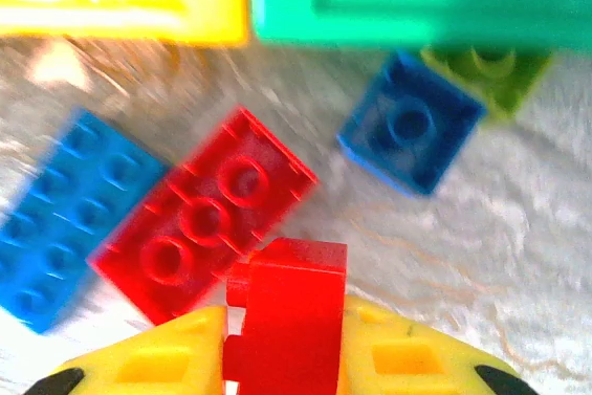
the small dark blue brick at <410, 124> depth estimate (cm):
12.2
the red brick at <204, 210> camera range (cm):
12.2
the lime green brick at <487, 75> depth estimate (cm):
11.9
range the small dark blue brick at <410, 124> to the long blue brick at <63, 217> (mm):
108
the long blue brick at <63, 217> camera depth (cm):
12.2
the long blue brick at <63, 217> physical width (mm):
28
